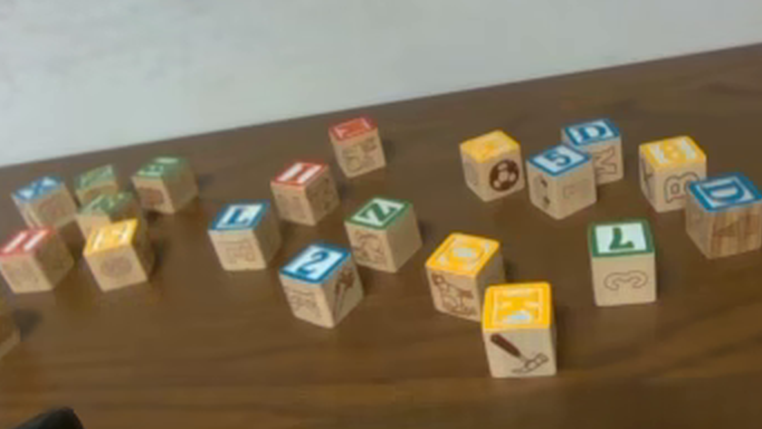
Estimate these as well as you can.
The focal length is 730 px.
> For a two-finger grasp, how wide is the yellow-topped cube located at (519,327)? Report lengths in millimeters. Leave out the unit.
30
